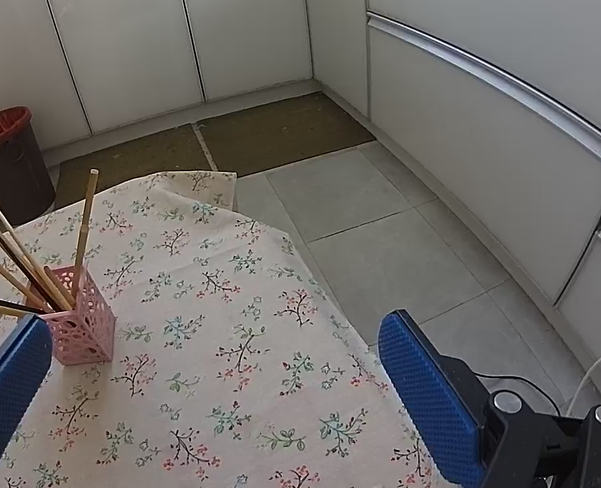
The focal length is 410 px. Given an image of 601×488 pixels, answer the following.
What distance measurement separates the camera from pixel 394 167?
110.8 cm

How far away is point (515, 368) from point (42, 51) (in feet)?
4.735

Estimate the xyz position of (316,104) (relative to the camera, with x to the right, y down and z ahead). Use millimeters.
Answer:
(66, -490, 1388)

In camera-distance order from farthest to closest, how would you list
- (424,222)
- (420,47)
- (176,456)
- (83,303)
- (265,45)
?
1. (265,45)
2. (424,222)
3. (420,47)
4. (83,303)
5. (176,456)

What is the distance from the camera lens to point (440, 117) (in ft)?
2.696

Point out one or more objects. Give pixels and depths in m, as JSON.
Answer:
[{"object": "tablecloth", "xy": [224, 397], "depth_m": 0.393}, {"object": "holder", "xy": [83, 325], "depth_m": 0.370}]

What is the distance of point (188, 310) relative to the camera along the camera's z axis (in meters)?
0.476

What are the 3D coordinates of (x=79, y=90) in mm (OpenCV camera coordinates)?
(-681, -482, 1073)

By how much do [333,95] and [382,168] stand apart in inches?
16.70

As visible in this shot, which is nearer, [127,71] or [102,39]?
[102,39]

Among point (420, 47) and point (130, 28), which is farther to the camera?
point (130, 28)

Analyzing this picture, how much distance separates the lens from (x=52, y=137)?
1135mm

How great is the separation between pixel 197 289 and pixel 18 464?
1.013ft

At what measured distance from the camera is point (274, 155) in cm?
118.1

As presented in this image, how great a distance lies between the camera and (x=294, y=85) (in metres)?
1.393

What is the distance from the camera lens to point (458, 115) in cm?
76.0

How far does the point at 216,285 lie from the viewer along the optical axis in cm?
50.2

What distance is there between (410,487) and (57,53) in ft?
4.310
